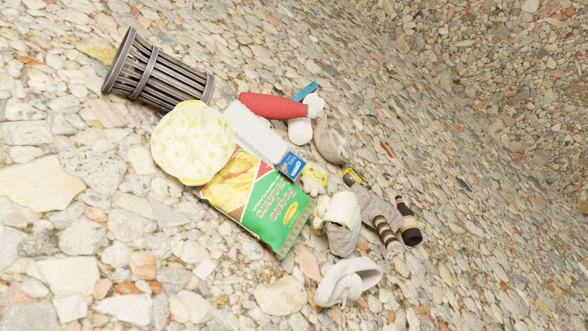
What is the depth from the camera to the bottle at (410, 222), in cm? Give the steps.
Edge pixels: (397, 195), (415, 245)
Physical span parallel to the image plane ≈ 17.2 cm
Span in the image = √((415 − 397)² + (245 − 195)²) = 53 px
Focal length ≈ 420 px
Distance from the camera = focal length × physical span ÷ span in the image = 420 × 17.2 ÷ 53 = 136.3 cm
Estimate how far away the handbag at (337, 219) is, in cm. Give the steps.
Edge pixels: (342, 190), (342, 257)
Physical span parallel to the image plane ≈ 17.1 cm
Span in the image = 257 − 190 = 67 px
Distance from the camera = focal length × physical span ÷ span in the image = 420 × 17.1 ÷ 67 = 107.2 cm
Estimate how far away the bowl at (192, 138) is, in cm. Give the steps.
Edge pixels: (214, 109), (170, 175)
Physical span parallel to the image plane ≈ 18.3 cm
Span in the image = √((214 − 170)² + (175 − 109)²) = 79 px
Distance from the camera = focal length × physical span ÷ span in the image = 420 × 18.3 ÷ 79 = 97.3 cm
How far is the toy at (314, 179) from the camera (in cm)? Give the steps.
Edge pixels: (313, 162), (313, 197)
Physical span parallel to the image plane ≈ 10.1 cm
Span in the image = 197 − 162 = 35 px
Distance from the camera = focal length × physical span ÷ span in the image = 420 × 10.1 ÷ 35 = 121.2 cm
